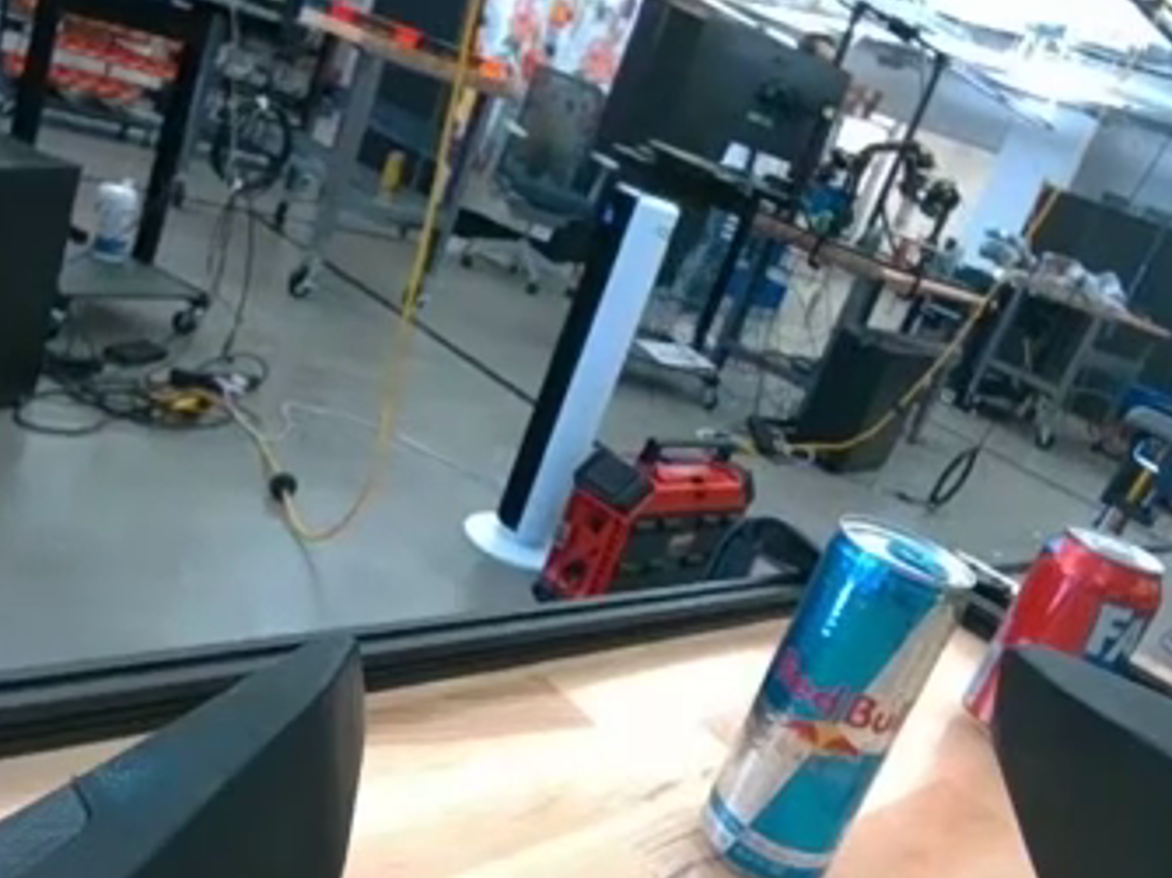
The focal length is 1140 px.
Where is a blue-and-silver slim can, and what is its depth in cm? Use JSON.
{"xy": [830, 704], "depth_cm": 39.0}
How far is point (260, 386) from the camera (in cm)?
314.4
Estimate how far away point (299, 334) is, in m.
3.701
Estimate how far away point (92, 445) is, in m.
2.443
